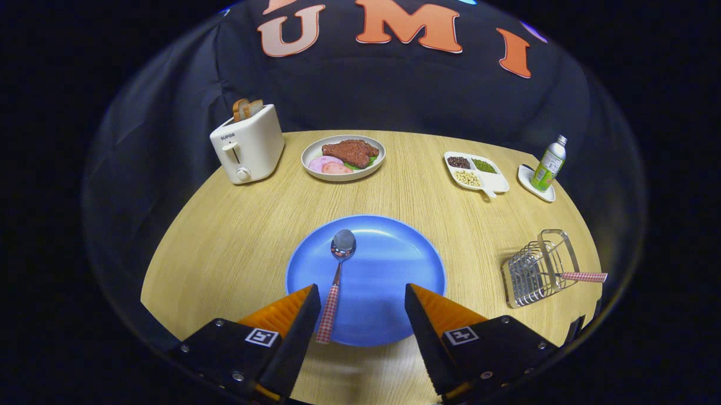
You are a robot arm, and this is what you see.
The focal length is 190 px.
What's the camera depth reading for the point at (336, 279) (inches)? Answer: 8.9 in.
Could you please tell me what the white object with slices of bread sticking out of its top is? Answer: It is a toaster.
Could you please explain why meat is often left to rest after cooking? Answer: Resting lets the juices settle back through the meat, so less is lost when it is cut.
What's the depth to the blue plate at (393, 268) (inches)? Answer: 9.9 in.
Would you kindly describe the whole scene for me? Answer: A light wooden table is set with kitchen items, including a blue plate, a toaster, a dish of food, a divided tray, a bottle and a wire basket. Dark fabric hangs behind it, with large orange and pinkish letters on it. Two black and orange gripper fingers reach in from the bottom.
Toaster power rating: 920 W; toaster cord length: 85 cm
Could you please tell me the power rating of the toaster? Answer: The toaster's power rating is 920 W.
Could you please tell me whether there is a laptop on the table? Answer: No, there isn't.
